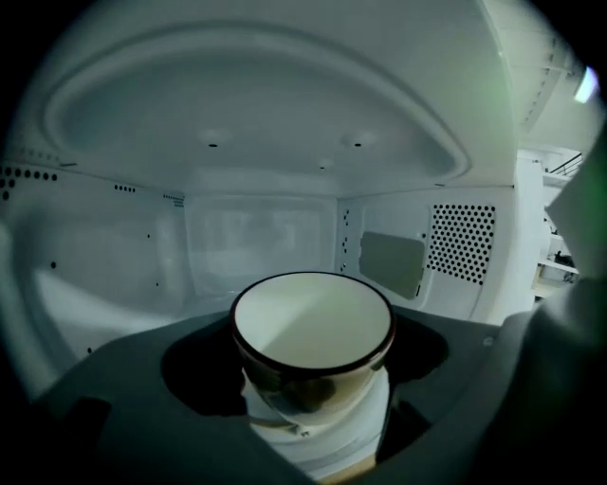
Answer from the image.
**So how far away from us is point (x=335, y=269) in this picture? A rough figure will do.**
Estimated at 30 centimetres.

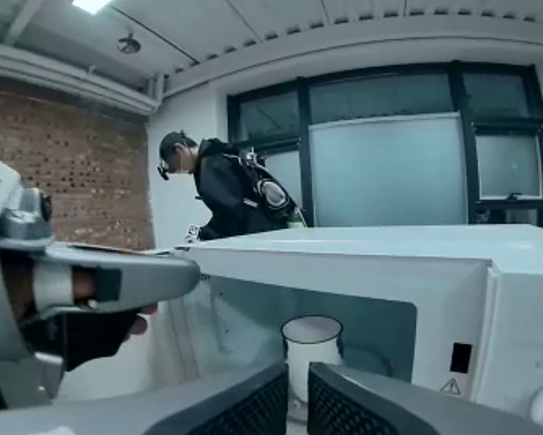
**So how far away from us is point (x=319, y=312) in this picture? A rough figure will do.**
Estimated at 49 centimetres.

